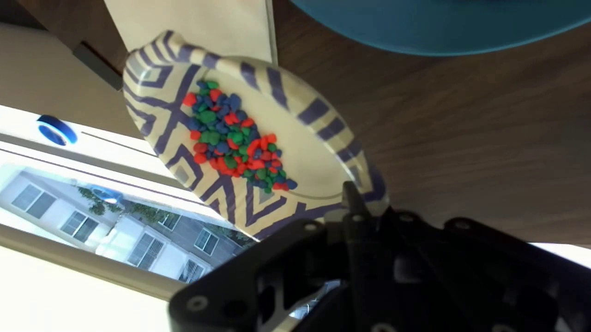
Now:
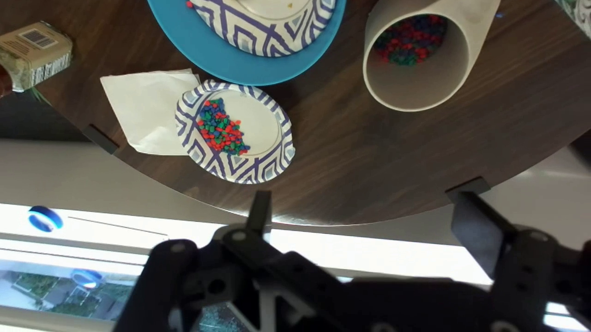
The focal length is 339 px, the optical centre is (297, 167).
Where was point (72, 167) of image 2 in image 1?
[86, 71]
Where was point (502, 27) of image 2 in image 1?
out of view
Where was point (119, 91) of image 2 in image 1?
out of view
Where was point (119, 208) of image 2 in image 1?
[138, 131]
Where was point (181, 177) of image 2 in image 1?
hidden
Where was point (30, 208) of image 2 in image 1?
[39, 117]
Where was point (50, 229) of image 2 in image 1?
[63, 143]
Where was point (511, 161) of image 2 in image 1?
out of view
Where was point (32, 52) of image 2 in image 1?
out of view
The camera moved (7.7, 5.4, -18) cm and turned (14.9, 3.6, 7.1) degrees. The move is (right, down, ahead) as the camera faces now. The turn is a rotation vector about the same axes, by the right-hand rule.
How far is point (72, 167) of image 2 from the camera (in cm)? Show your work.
Same point in image 1: (86, 71)
Lens distortion: small
Without the rotation = (86, 71) rotated by (-14.9, -3.6, -7.1) degrees = (57, 187)
Parallax in y = 187 - 167 = 20 px
Pixels from centre = 187 - 167 = 20 px
Depth = (focal length * move down - pixels from centre * move ahead) / parallax = (339 * 5.4 - 20 * (-18)) / 20 = (1830.6 - (-360)) / 20 = 2190.6 / 20 = 109.5 cm
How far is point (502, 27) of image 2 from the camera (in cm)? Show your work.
Same point in image 1: out of view, so can't triangulate
Estimated depth: about 32.4 cm
